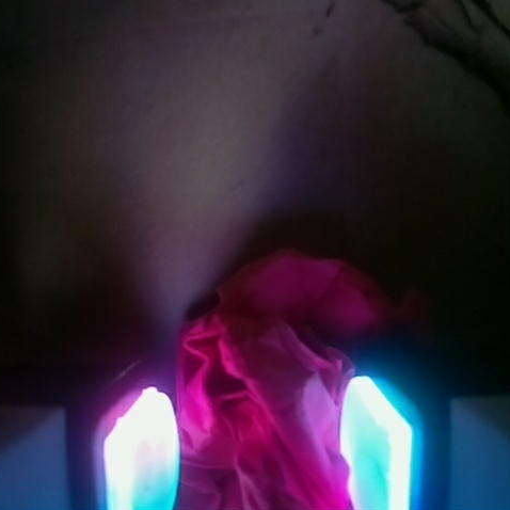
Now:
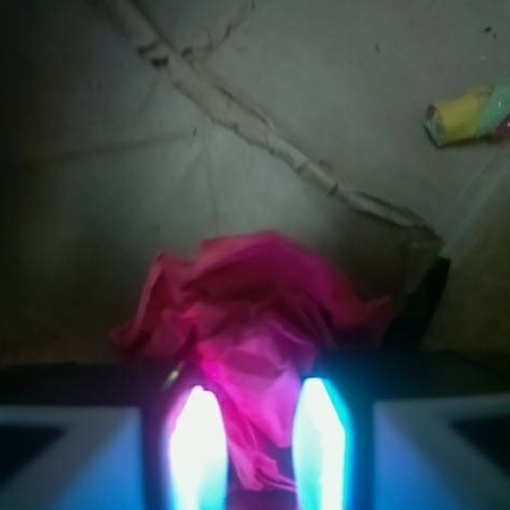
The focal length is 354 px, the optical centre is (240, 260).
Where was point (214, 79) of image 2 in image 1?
out of view
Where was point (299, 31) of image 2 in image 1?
out of view
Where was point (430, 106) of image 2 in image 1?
out of view
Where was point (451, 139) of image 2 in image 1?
out of view
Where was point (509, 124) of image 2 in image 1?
out of view
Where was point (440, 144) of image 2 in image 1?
out of view
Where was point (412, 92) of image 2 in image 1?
out of view
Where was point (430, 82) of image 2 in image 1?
out of view
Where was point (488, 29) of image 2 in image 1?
out of view
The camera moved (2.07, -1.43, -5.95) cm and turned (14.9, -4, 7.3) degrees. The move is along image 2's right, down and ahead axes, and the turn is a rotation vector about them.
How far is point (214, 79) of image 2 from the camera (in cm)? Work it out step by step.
Match in image 1: out of view, so can't triangulate
Estimated depth ≈ 10.2 cm
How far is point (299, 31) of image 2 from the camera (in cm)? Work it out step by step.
Match in image 1: out of view, so can't triangulate
Estimated depth ≈ 10.2 cm
